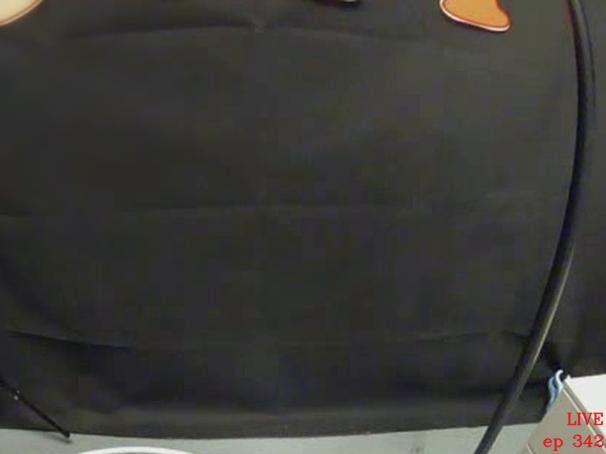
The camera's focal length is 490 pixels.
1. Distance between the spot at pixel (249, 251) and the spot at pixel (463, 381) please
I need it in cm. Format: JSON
{"result_cm": 71.5}
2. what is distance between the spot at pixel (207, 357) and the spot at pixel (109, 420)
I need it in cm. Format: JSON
{"result_cm": 35.2}
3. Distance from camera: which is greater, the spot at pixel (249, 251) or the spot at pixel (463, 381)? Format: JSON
{"result": "spot at pixel (463, 381)"}
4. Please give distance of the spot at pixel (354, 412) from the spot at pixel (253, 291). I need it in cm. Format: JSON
{"result_cm": 50.3}
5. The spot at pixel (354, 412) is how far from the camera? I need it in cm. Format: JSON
{"result_cm": 114.3}
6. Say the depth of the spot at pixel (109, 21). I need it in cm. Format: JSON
{"result_cm": 69.6}
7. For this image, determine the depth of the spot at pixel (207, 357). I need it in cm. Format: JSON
{"result_cm": 99.9}
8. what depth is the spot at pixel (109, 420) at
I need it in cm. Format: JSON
{"result_cm": 102.5}
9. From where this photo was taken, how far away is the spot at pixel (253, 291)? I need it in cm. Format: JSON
{"result_cm": 93.8}
